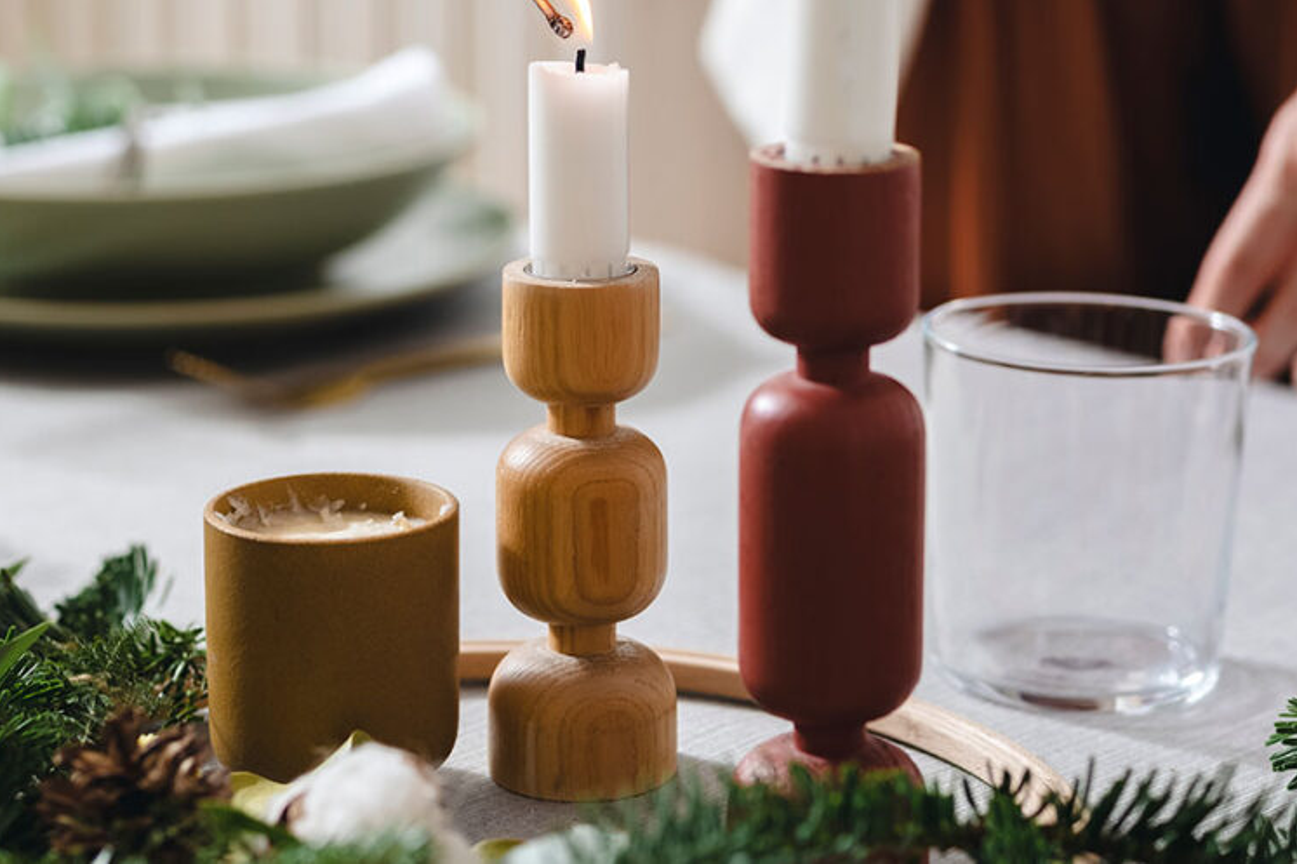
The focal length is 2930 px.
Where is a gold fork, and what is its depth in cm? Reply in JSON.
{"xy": [339, 378], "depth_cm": 101.7}
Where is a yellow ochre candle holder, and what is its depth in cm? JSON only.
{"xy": [583, 546], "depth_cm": 64.9}
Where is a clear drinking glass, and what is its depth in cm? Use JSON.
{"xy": [1082, 494], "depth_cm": 73.4}
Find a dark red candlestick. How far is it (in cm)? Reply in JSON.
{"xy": [831, 465], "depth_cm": 62.7}
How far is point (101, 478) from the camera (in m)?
0.91
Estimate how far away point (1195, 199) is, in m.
1.43
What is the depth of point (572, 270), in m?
0.65
